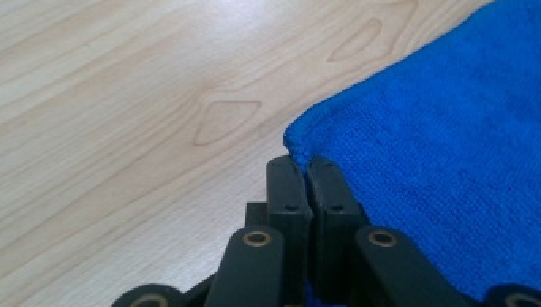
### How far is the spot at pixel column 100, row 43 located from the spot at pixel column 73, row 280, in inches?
Around 3.9in

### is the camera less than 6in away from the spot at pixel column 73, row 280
Yes

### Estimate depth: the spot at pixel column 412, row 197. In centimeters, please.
Around 10.6cm

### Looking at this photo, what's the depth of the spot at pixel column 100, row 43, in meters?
Around 0.148m

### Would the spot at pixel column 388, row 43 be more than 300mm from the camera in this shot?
No

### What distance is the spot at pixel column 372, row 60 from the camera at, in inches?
Around 6.0in

